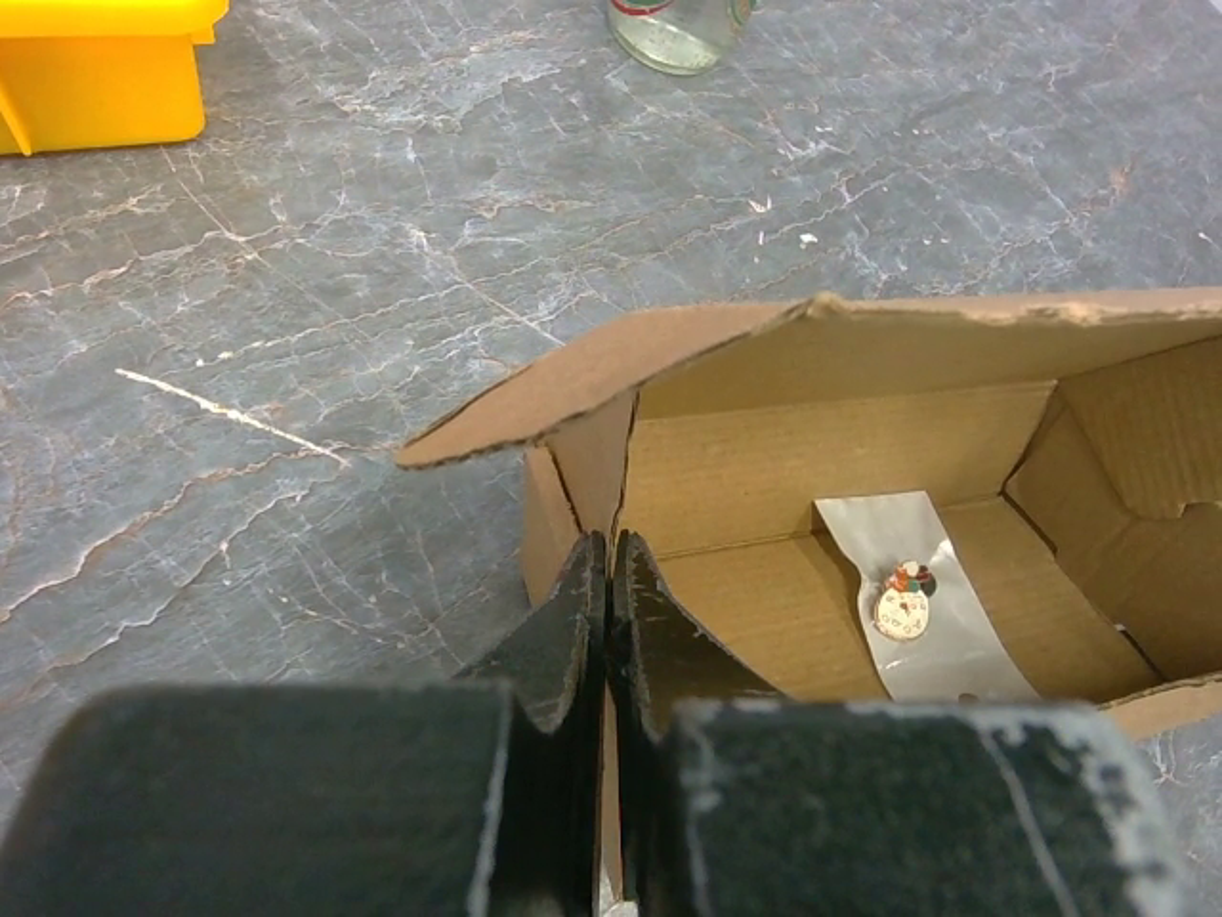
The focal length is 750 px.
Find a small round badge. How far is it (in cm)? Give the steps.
Pixel: (902, 610)
Edges: (880, 596), (929, 606)
Apparent span = sqrt((929 - 880)^2 + (606 - 596)^2) = 50 px
True span ≈ 1.5 cm
Depth = focal length * true span / apparent span = 750 * 1.5 / 50 = 22.5 cm
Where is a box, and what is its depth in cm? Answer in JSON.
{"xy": [96, 75], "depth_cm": 21.3}
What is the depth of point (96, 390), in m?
0.206
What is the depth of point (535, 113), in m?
0.304
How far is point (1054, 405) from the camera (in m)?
0.240
